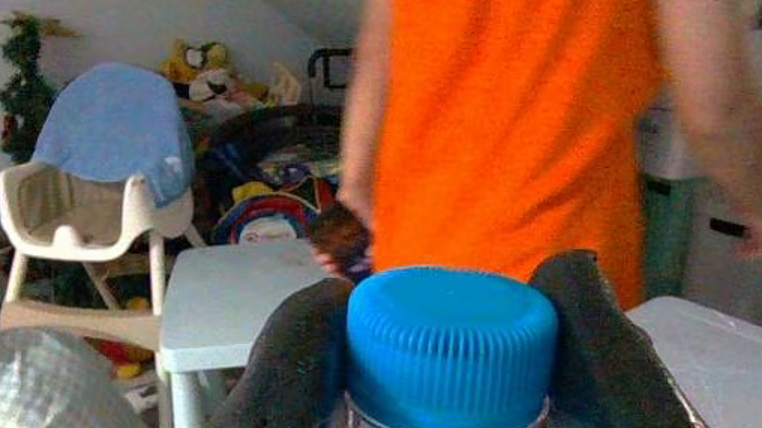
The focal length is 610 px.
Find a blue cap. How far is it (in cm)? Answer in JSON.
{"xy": [450, 347], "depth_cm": 7.5}
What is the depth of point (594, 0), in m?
0.57
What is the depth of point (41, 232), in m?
1.38
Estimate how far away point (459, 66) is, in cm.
64.2
